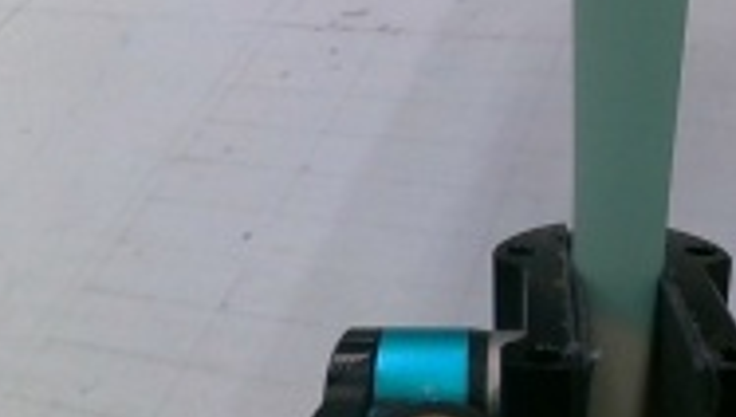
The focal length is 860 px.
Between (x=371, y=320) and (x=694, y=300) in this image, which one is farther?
(x=371, y=320)

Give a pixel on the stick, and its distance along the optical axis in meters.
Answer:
(635, 25), 0.078 meters

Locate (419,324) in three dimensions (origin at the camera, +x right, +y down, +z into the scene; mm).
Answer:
(15, 32, 239)

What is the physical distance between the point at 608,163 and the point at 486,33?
251 mm

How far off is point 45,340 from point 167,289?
0.037 m

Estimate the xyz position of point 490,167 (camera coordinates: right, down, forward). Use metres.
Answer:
(0.040, -0.013, 0.276)

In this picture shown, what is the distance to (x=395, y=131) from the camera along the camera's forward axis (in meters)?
0.299

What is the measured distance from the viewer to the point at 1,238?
31.0 centimetres

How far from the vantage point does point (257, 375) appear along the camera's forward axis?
0.241 metres

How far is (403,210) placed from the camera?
272 millimetres

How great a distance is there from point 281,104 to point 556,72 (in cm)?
10.1

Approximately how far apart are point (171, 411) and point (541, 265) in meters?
0.170

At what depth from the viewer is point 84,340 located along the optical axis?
0.267m

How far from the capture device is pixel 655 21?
0.254 feet

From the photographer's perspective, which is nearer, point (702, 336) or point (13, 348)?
point (702, 336)

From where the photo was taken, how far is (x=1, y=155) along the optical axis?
1.127ft

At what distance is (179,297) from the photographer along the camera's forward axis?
270 mm

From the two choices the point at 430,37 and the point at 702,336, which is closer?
the point at 702,336
